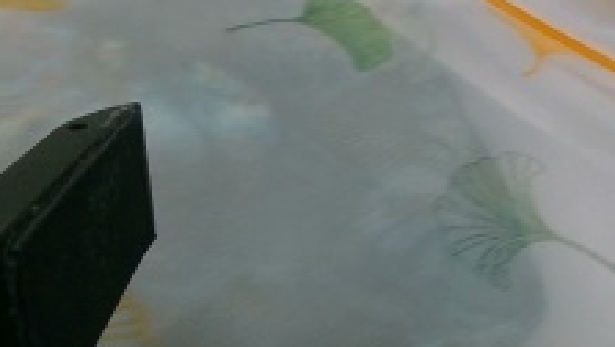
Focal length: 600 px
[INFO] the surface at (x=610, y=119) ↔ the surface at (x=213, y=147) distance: 15.6 cm
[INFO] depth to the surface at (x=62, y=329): 7.5 cm
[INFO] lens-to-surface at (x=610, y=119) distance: 22.4 cm
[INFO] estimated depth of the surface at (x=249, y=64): 19.2 cm
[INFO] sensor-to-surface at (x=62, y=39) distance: 17.5 cm
